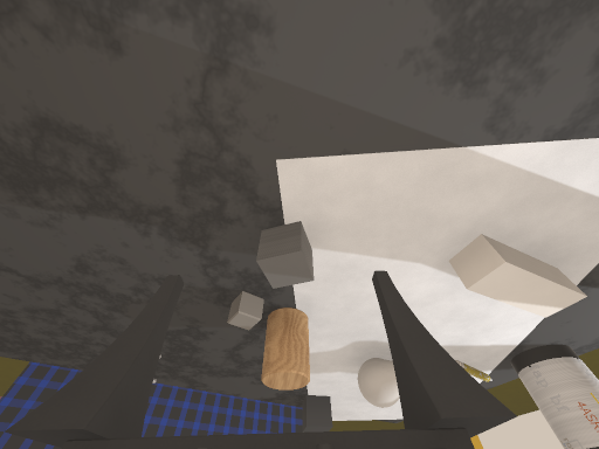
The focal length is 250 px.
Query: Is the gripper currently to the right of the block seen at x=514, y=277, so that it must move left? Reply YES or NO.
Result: NO
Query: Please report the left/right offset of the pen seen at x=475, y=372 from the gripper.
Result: That's 25 cm to the right.
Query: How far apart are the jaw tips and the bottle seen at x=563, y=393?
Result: Roughly 36 cm.
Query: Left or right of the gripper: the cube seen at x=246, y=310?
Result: Should be left.
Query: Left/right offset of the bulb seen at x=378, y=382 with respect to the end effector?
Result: About 10 cm to the right, I think.
